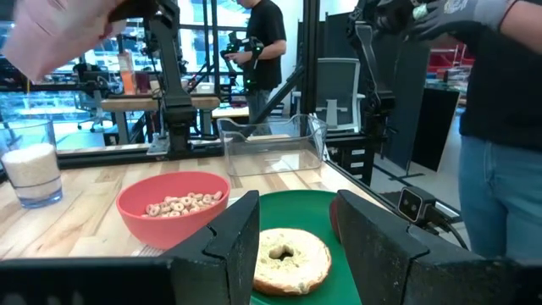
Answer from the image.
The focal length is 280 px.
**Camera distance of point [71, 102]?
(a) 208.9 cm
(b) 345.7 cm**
(b) 345.7 cm

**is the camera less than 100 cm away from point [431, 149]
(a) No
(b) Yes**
(a) No

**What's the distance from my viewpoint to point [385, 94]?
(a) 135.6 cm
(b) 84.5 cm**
(b) 84.5 cm

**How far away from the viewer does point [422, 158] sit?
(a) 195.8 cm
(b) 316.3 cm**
(b) 316.3 cm

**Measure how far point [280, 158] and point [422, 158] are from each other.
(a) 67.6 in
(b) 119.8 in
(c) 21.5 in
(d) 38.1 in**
(b) 119.8 in

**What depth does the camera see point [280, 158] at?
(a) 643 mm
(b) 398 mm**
(a) 643 mm

